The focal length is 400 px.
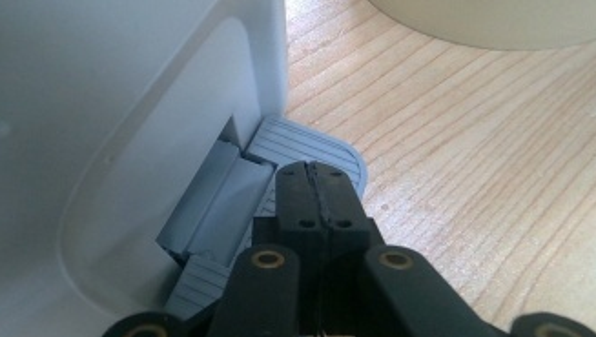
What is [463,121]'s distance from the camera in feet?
0.484

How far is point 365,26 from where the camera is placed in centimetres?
17.4

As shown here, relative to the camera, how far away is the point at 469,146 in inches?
5.59

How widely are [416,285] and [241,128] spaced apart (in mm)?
74

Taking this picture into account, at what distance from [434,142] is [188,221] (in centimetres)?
9.0

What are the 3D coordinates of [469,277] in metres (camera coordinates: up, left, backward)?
(-0.032, -0.050, -0.120)

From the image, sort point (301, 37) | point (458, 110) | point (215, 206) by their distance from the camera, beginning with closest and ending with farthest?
point (215, 206) < point (458, 110) < point (301, 37)

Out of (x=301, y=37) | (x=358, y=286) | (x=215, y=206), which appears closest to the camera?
(x=358, y=286)

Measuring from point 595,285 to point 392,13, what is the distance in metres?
0.122

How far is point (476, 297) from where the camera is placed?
11.7 centimetres

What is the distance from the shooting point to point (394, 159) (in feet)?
0.463

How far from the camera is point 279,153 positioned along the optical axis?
119mm

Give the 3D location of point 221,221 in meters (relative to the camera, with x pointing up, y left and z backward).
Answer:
(-0.014, 0.020, -0.102)

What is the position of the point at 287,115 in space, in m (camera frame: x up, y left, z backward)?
(0.020, 0.004, -0.151)

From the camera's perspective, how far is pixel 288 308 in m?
0.057

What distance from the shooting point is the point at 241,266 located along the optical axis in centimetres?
6.7

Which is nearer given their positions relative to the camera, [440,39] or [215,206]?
[215,206]

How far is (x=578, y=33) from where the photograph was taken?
0.512ft

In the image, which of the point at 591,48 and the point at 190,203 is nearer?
the point at 190,203

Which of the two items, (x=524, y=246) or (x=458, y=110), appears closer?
(x=524, y=246)

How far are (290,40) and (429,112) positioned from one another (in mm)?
65

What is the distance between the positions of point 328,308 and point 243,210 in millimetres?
36
